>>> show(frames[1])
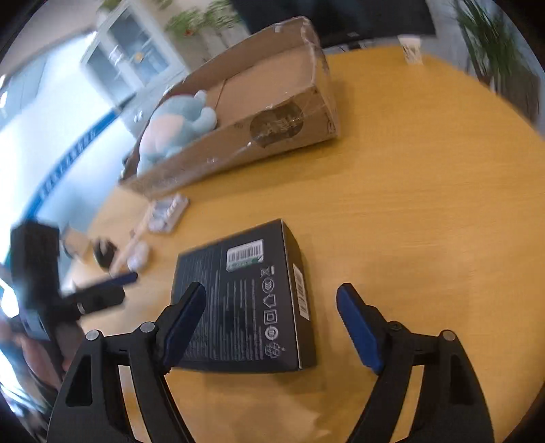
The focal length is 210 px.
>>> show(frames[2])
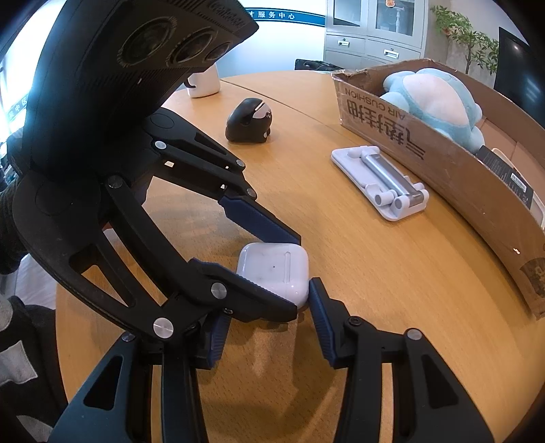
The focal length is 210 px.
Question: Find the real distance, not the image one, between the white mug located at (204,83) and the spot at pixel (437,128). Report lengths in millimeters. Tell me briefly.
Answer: 493 millimeters

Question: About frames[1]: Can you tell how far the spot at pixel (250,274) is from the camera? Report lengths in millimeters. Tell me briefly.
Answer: The spot at pixel (250,274) sits about 134 millimeters away.

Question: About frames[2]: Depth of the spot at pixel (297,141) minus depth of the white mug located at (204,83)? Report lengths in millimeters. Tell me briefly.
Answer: -162 millimeters, approximately.

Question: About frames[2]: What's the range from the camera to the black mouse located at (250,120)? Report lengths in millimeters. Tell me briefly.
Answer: 219 millimeters or so.

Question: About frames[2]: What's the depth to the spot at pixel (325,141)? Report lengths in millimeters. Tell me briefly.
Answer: That's 252 millimeters.

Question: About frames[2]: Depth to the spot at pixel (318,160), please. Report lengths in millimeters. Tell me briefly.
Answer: It's about 222 millimeters away.

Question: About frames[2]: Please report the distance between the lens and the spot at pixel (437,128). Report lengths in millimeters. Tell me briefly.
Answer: It's about 165 millimeters away.

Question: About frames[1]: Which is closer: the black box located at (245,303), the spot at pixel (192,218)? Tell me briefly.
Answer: The black box located at (245,303) is the nearer one.

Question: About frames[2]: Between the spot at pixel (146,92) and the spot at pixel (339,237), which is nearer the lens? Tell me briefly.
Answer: Should be the spot at pixel (146,92).

